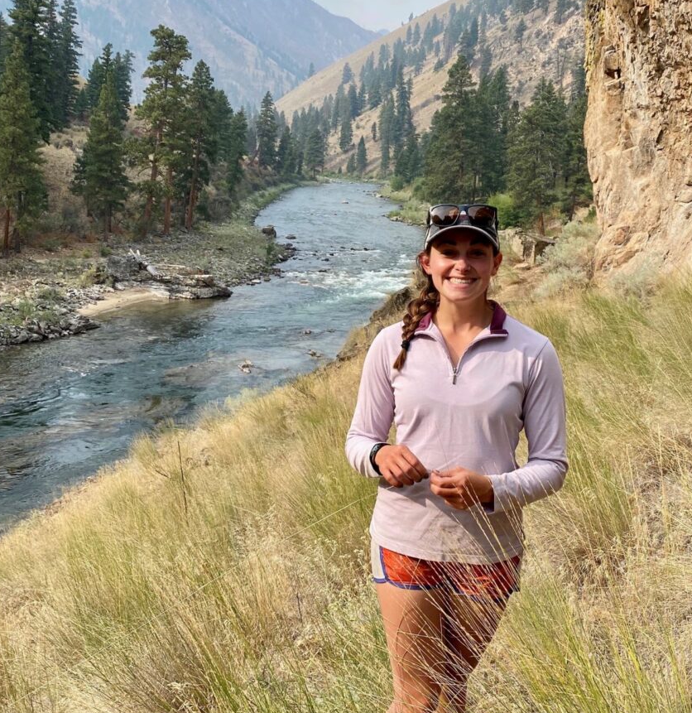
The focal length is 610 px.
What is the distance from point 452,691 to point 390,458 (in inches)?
27.5

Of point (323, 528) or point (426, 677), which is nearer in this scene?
point (426, 677)

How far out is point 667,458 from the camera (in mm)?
3554

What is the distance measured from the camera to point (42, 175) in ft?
104

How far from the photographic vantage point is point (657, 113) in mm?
11255

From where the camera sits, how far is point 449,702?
171cm

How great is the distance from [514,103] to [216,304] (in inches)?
2040

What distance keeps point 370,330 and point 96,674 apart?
14785mm

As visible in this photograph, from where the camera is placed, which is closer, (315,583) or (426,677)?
(426,677)

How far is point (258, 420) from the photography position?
963 centimetres

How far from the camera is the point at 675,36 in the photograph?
1002cm

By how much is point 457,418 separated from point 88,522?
16.1 feet

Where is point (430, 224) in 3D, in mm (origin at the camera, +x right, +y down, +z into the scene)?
(301, -469, 2163)

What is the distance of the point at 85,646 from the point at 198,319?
68.6 ft

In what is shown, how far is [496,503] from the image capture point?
1851 millimetres

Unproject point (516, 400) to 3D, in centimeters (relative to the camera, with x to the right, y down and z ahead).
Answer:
(54, 14, 194)

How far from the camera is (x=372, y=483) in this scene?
438 centimetres

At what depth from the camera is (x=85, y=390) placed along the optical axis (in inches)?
607

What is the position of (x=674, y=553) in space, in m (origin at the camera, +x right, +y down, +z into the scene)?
(1.27, 0.76, 2.40)

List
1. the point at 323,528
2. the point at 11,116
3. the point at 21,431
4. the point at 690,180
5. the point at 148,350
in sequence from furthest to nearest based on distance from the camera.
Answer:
the point at 11,116
the point at 148,350
the point at 21,431
the point at 690,180
the point at 323,528

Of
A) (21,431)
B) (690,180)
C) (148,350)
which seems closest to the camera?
(690,180)

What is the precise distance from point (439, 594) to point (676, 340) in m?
3.70

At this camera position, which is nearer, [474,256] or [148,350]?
[474,256]
